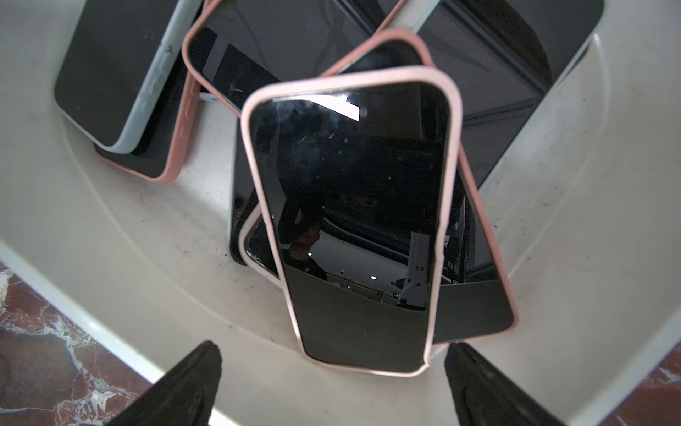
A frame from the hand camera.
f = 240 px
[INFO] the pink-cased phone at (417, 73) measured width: 7.7 cm
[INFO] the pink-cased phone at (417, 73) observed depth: 7.2 cm
